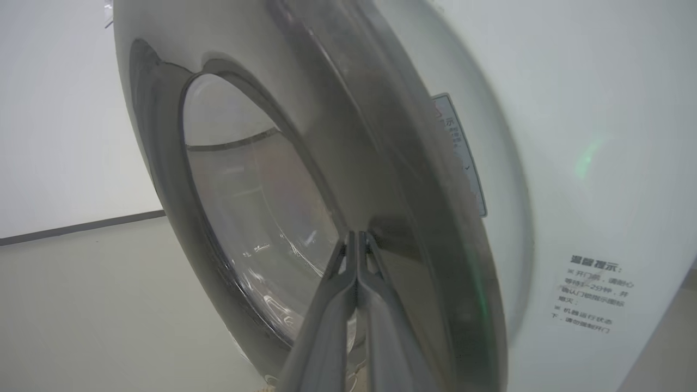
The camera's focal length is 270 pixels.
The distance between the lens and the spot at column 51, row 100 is 32 in.
